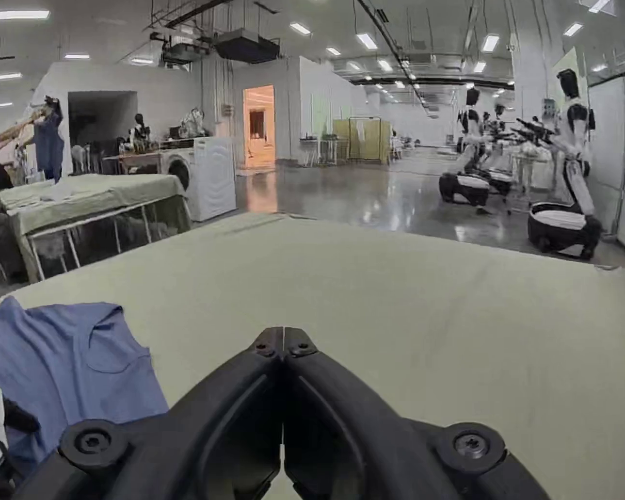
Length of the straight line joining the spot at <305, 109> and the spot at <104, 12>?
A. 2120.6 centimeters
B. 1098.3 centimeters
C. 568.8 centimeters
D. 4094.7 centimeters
C
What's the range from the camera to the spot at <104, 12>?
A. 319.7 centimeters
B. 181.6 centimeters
A
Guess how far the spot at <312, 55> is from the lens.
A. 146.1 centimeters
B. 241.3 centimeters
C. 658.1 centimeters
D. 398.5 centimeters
C
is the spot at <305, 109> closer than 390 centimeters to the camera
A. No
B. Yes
A
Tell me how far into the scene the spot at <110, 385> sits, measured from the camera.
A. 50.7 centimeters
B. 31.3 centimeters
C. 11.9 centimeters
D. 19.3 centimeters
B
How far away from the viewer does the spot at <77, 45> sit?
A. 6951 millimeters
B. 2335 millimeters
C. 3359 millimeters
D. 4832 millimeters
C
